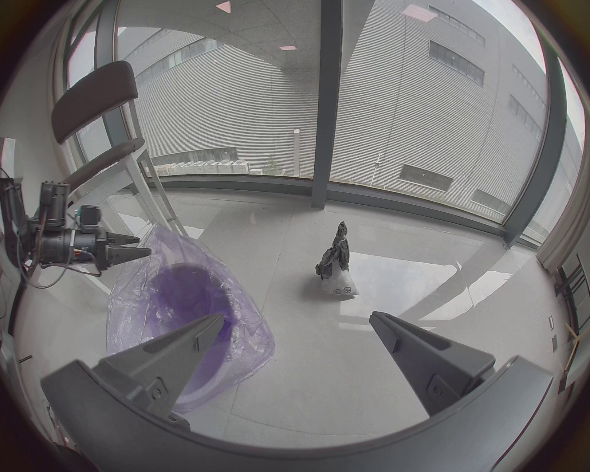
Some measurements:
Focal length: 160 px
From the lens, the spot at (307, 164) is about 76.8 centimeters away.
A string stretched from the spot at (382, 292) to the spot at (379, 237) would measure 24.7 centimeters.
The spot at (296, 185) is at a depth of 78.6 centimeters.
